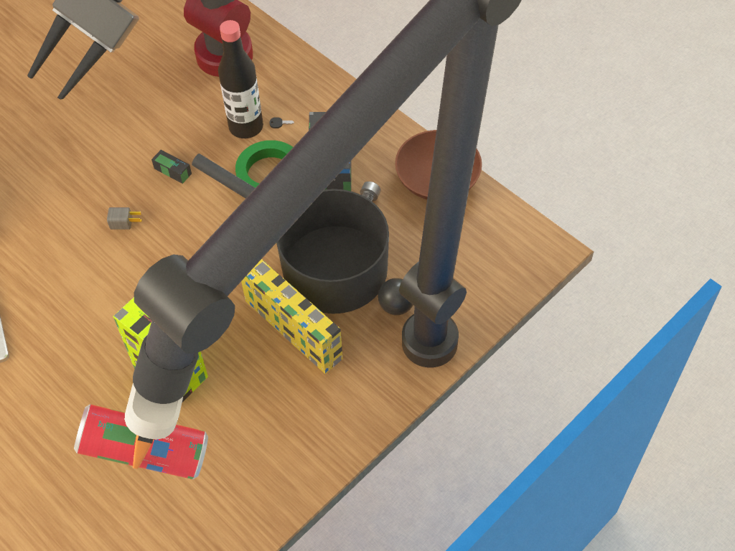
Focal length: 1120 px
Checking: how far is the key seen at (x=279, y=123) from my camera right now?
Answer:
roughly 1.92 metres
what depth is the ball seen at (x=393, y=298) at
Answer:
roughly 1.66 metres
In terms of distance to the camera, which is greater: the surface at (x=619, y=90) or the box seen at (x=293, y=316)?
Answer:
the surface at (x=619, y=90)
In this photo, does the pot seen at (x=327, y=245) lie less than 1.1 metres from the point the shot was taken from?
Answer:
nope
Say how far the key seen at (x=279, y=123) is from the box seen at (x=293, y=316).
Answer:
roughly 0.45 metres
What is the distance between the camera and the surface at (x=252, y=134)?
Answer:
roughly 1.90 metres
